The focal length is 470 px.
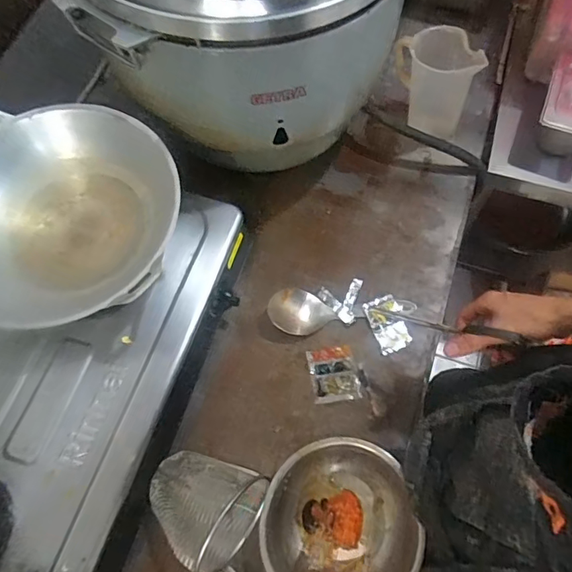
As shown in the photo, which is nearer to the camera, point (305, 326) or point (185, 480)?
point (185, 480)

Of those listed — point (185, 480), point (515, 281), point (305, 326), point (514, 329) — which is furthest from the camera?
point (515, 281)

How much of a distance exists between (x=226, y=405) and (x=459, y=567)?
391mm

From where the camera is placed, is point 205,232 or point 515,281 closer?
point 205,232

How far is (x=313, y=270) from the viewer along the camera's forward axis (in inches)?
32.34

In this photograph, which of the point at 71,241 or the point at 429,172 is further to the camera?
the point at 429,172

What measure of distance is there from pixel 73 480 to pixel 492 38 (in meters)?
1.026

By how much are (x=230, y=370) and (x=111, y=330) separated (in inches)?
7.62

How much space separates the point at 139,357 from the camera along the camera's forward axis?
68.6 cm

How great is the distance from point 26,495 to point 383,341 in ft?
1.703

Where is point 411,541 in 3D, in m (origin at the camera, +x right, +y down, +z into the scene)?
(0.175, 0.349, 0.669)

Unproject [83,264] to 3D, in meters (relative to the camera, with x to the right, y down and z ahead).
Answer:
(-0.283, -0.033, 0.685)

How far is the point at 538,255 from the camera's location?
1.213 metres

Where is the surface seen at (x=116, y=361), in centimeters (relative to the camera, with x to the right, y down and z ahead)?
(-23.1, 10.0, 67.5)

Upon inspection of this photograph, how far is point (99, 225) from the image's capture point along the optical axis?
70.5 cm

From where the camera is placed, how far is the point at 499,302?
20.99 inches

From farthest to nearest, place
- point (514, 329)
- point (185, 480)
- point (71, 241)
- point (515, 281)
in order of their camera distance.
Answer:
point (515, 281)
point (71, 241)
point (185, 480)
point (514, 329)

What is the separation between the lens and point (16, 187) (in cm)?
68.1

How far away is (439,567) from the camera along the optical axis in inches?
21.47

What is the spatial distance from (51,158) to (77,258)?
151mm

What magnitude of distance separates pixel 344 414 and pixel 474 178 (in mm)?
484

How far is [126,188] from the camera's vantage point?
70.9 centimetres

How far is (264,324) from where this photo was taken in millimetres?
800
